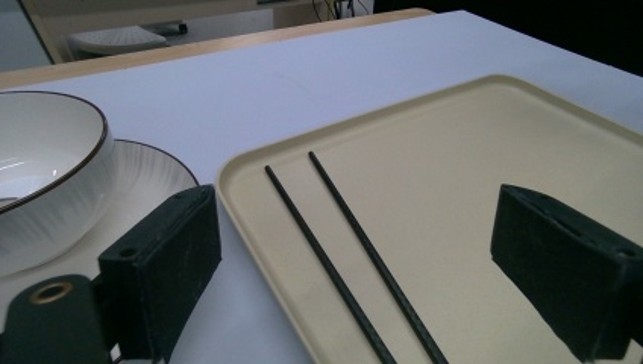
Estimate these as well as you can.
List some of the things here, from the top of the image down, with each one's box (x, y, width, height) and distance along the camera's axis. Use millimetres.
- beige tray: [217, 76, 426, 288], 267 mm
- white bowl: [0, 93, 115, 183], 204 mm
- white plate: [0, 140, 197, 191], 227 mm

